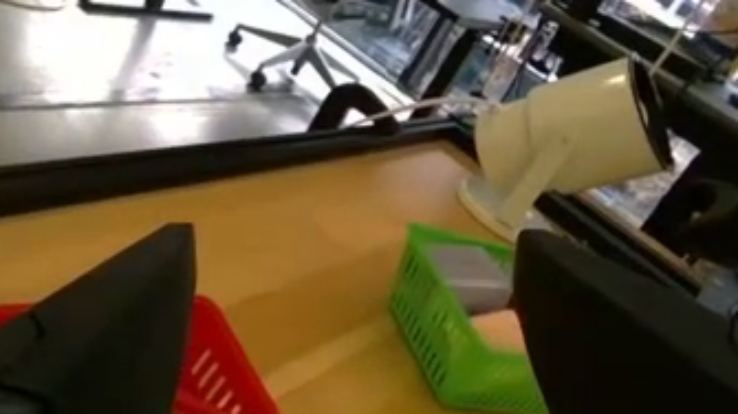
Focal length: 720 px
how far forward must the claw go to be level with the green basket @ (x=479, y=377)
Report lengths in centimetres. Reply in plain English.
Moving straight along its axis, the tool tip reaches the level of the green basket @ (x=479, y=377) after 23.4 centimetres.
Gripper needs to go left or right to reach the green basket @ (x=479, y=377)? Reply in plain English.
The side of the gripper that the green basket @ (x=479, y=377) is on is the right.
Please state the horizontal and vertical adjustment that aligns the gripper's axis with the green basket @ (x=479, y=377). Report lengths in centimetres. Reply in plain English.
The in-plane displacement from the gripper axis to the green basket @ (x=479, y=377) amounts to 9.8 centimetres right and 21.2 centimetres down.
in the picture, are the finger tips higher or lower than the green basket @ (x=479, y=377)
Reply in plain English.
In the picture, the finger tips appear higher than the green basket @ (x=479, y=377).
